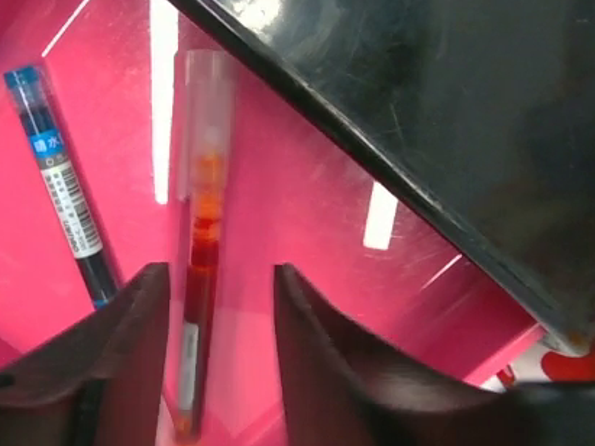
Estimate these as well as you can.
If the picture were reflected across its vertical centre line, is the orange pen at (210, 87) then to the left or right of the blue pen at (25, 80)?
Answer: left
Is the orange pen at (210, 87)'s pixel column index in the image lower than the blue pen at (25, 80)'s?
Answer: no
